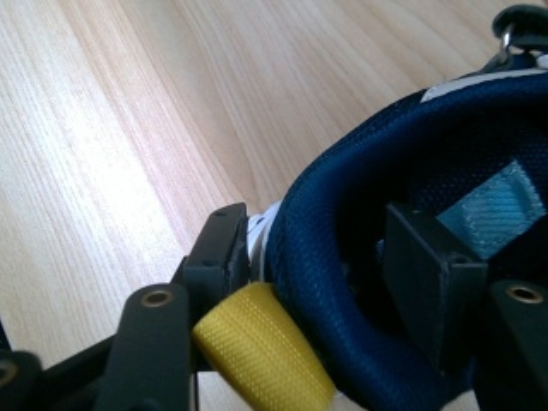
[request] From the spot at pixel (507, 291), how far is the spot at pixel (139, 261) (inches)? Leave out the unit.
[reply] 5.7
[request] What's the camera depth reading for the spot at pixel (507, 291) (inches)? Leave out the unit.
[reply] 2.5
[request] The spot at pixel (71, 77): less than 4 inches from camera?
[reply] nope
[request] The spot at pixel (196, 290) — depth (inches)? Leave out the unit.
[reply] 2.9
